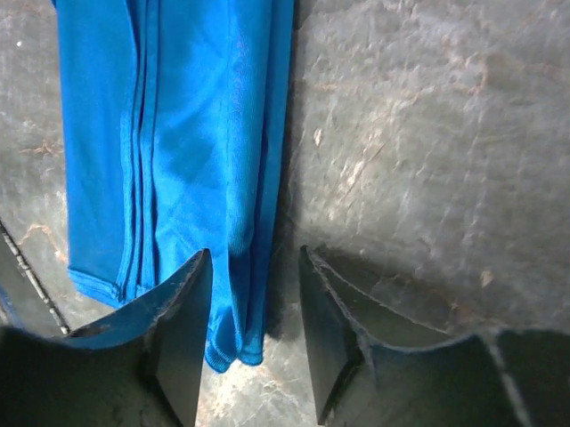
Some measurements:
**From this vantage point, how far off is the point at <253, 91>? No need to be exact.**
6 inches

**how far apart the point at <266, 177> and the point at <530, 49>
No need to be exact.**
4 inches

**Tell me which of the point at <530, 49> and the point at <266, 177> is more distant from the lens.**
The point at <266, 177>

